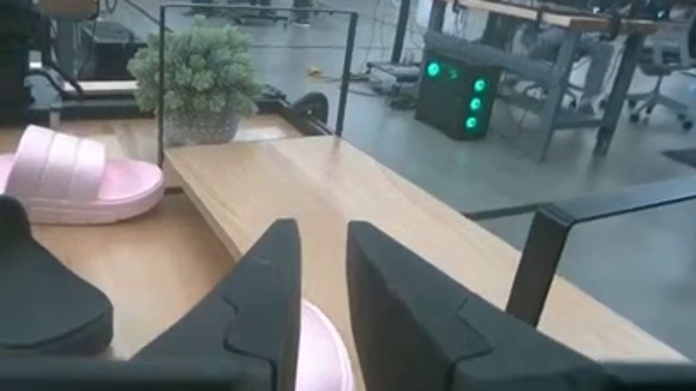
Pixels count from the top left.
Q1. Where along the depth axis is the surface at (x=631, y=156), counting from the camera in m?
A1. Around 3.74 m.

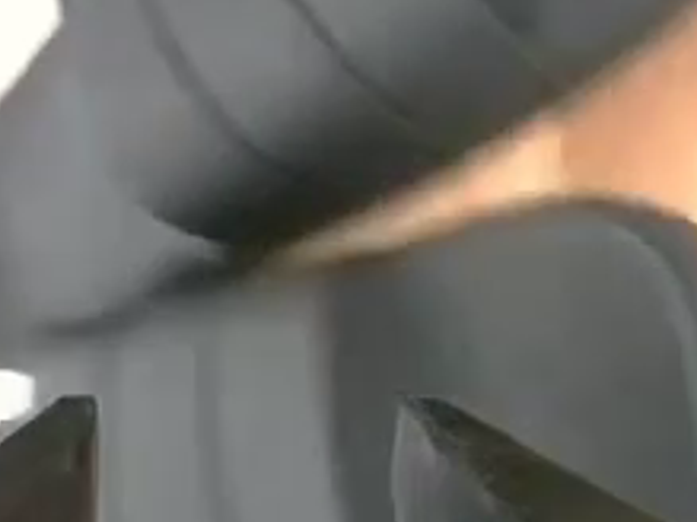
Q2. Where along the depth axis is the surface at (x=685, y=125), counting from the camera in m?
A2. Around 0.23 m.

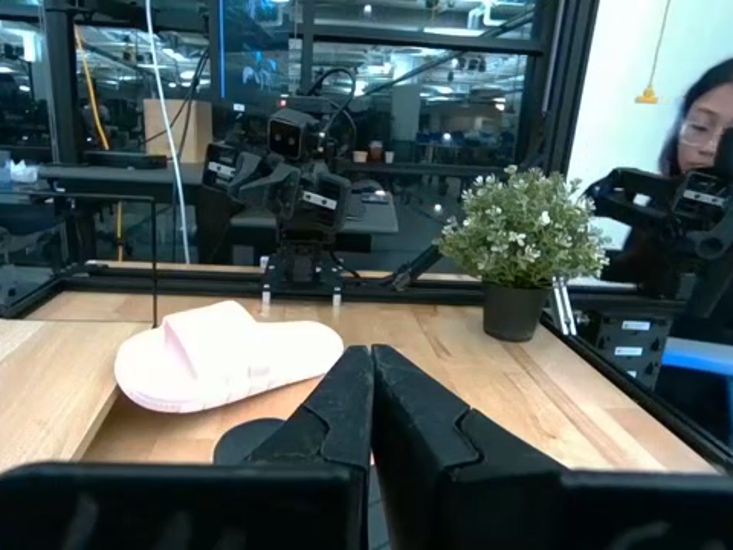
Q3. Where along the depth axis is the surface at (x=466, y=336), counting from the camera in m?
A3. Around 0.70 m.

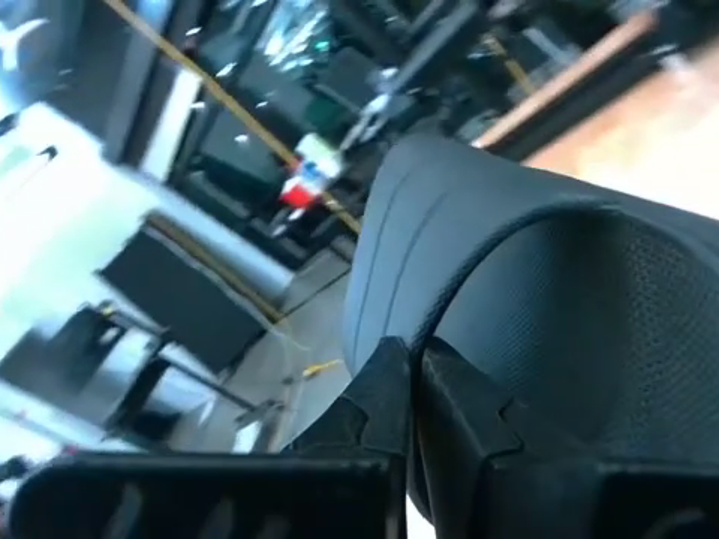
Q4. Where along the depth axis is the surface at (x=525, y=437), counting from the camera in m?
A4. Around 0.06 m.

